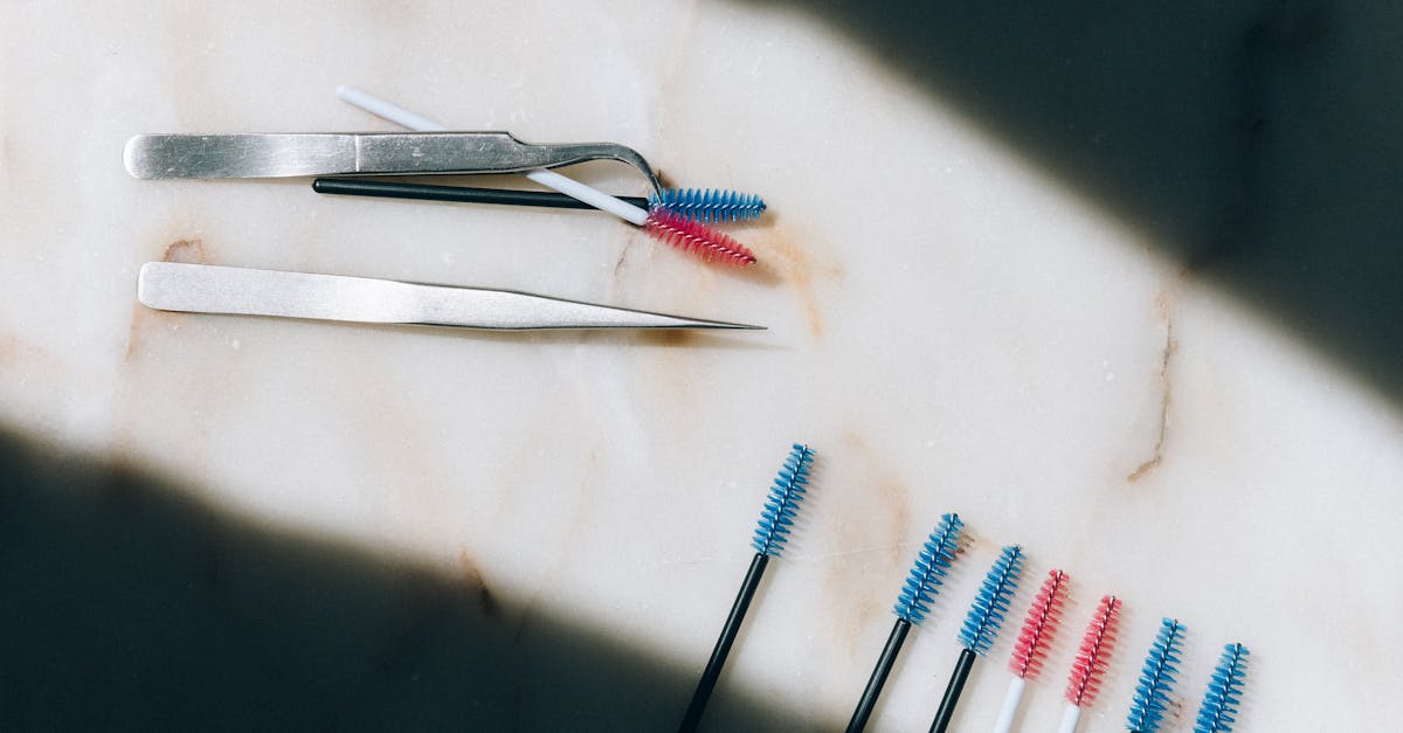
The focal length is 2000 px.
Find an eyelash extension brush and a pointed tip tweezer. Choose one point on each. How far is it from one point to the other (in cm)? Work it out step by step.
Eyelash extension brush: pixel (587, 194), depth ≈ 43.0 cm
Pointed tip tweezer: pixel (380, 301), depth ≈ 42.8 cm
Difference across the image ≈ 5.0 cm
Depth difference = 43.0 - 42.8 = 0.2 cm
Straight-line distance = sqrt(difference across the image^2 + depth difference^2) = sqrt(5.0^2 + 0.2^2) = 5.0 cm
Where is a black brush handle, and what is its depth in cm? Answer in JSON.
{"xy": [451, 193], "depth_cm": 43.2}
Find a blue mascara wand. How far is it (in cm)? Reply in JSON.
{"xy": [765, 551], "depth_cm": 42.8}
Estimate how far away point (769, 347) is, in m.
0.44
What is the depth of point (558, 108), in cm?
43.9
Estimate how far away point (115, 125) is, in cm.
44.2
